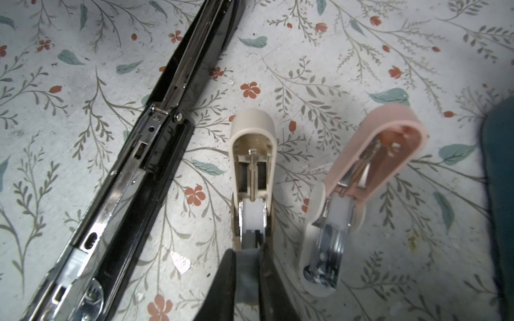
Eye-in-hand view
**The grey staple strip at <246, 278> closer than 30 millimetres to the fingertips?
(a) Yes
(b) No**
(a) Yes

